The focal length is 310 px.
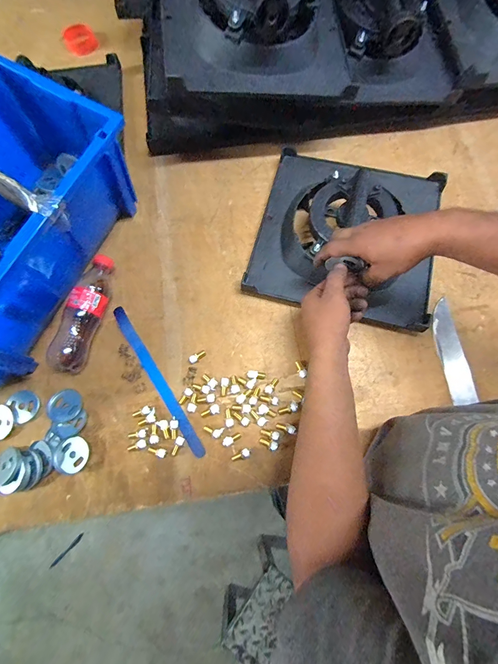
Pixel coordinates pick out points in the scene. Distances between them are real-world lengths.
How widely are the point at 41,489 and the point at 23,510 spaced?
0.033m

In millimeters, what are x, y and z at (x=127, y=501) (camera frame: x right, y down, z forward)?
(-174, 244, 448)

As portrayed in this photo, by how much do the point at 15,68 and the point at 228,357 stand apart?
49.6 cm

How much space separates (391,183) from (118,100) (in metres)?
0.593

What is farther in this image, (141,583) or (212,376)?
(141,583)

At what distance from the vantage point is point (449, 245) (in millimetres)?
346

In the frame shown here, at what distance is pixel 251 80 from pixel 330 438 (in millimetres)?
522

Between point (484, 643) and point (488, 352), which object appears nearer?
point (484, 643)

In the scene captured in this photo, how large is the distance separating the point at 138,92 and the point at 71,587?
57.97 inches

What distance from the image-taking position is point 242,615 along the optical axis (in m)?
0.825

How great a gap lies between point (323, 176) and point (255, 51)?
21.5 centimetres

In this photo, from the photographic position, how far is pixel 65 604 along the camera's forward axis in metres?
1.036

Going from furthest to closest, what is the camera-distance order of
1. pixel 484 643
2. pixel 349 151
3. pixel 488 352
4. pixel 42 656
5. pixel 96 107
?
pixel 42 656 → pixel 349 151 → pixel 488 352 → pixel 96 107 → pixel 484 643

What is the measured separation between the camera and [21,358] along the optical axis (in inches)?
17.77

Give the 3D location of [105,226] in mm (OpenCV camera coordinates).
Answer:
(-243, -178, 533)

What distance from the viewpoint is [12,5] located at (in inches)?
29.49

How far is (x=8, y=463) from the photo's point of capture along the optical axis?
0.451 meters

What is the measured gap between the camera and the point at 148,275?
0.549 metres

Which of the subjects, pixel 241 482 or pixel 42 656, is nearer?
pixel 241 482

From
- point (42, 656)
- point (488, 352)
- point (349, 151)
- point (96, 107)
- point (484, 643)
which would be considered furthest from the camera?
point (42, 656)

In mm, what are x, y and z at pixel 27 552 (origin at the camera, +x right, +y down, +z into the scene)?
(-739, 733, 1034)

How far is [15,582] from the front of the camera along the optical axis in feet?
3.307

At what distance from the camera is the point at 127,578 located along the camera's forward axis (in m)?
1.044
